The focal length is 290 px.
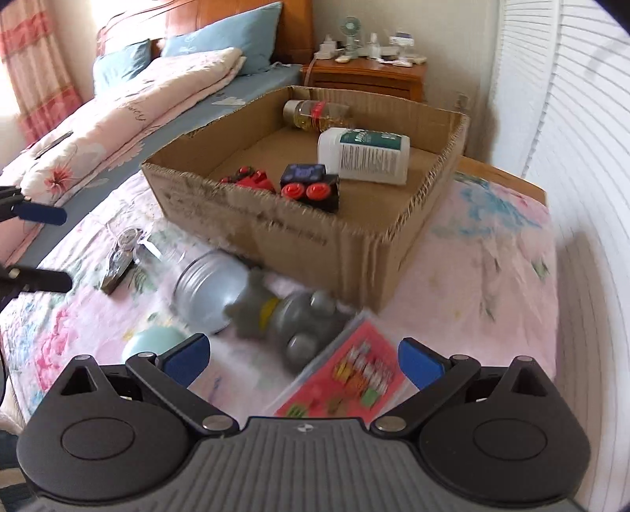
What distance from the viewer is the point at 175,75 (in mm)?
823

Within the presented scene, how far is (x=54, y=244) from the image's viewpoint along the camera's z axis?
44.7cm

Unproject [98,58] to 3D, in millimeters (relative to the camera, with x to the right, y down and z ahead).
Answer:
(-1518, -1549, 1310)

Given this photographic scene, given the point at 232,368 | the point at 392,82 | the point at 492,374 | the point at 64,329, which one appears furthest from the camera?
the point at 392,82

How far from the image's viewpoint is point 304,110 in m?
0.34

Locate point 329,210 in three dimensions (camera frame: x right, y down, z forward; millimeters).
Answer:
(20, -50, 241)

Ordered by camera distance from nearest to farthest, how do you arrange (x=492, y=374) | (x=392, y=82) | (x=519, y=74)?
1. (x=492, y=374)
2. (x=519, y=74)
3. (x=392, y=82)

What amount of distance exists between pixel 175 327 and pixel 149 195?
23.5cm

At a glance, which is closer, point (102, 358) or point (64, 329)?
point (102, 358)

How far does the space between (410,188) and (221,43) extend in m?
1.23

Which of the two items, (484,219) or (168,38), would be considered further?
(168,38)

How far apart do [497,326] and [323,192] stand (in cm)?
17.1

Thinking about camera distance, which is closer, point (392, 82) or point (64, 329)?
point (64, 329)

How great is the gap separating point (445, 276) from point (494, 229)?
90 mm

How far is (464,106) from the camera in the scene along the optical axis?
1131 millimetres

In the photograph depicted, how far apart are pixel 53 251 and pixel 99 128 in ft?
1.68

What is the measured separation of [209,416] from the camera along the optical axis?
0.192 ft

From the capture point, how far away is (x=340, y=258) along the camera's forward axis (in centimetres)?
16.8

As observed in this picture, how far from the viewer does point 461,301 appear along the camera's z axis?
201 millimetres

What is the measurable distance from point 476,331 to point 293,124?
1.099 ft

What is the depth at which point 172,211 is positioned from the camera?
0.27m

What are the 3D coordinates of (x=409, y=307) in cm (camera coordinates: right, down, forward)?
(7.6, 2.8, 20.4)

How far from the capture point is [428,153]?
0.32m
